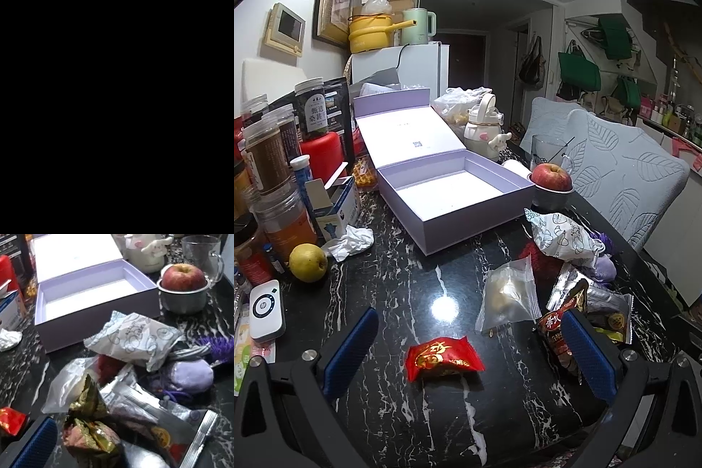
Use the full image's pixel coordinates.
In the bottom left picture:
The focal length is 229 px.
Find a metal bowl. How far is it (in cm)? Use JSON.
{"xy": [183, 302], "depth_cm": 38.0}
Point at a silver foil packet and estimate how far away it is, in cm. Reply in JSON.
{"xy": [175, 423], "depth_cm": 20.0}
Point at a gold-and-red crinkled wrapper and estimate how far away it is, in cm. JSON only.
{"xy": [91, 432], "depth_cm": 18.4}
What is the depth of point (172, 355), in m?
0.270
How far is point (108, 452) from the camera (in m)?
0.161
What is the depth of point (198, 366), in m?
0.262
